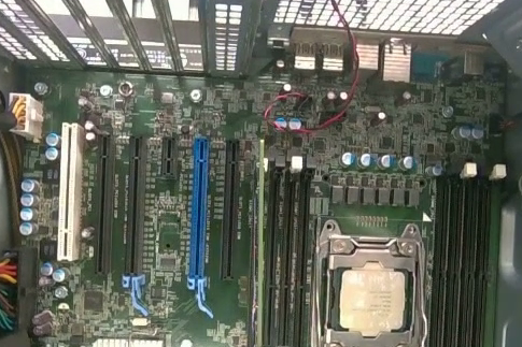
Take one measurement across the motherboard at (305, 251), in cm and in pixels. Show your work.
Physical size ≈ 30.8 cm
Endpoints: (39, 251), (497, 251)
Apparent size = 497 - 39 = 458 px
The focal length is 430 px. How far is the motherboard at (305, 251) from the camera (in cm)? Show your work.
Distance from the camera = focal length * physical size / apparent size = 430 * 30.8 / 458 = 28.9 cm
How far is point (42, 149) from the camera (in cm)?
27.3
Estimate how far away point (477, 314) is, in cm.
28.6
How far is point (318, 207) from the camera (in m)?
0.284
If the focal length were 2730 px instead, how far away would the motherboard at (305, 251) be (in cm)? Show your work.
Distance from the camera = focal length * physical size / apparent size = 2730 * 30.8 / 458 = 183.6 cm
